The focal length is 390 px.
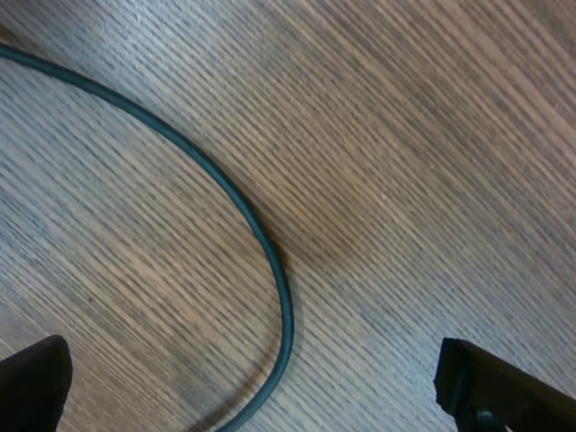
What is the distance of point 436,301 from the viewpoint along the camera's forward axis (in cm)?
13.7

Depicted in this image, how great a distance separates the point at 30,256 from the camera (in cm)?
13.0

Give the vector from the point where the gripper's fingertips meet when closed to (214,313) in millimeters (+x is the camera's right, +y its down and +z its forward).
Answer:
(-19, 0, 41)

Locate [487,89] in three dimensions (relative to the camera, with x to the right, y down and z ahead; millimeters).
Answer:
(62, -39, 124)

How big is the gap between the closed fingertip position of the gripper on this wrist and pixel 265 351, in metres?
0.046

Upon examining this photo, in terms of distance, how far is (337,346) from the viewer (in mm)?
139

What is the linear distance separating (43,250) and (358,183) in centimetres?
11.0

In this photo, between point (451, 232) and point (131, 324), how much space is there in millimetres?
115

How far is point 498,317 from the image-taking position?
0.454 ft

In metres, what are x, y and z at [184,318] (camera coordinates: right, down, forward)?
(-0.037, 0.036, 0.135)

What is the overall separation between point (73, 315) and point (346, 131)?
114 mm

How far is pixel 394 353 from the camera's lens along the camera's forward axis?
14.0cm

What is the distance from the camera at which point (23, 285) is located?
13.1 centimetres

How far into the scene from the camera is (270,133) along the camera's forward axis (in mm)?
125

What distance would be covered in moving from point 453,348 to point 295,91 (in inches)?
3.31

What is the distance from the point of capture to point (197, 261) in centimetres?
13.2

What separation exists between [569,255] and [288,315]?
95 mm

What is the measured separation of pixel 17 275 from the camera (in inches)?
5.15

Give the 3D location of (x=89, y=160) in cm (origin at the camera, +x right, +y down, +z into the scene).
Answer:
(-6.6, -1.9, 12.4)

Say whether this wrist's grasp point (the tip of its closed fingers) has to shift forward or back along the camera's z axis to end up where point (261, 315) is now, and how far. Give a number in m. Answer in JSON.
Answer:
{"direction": "forward", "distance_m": 0.041}

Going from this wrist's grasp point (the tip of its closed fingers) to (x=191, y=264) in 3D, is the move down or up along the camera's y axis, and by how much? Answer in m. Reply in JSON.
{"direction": "up", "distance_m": 0.018}
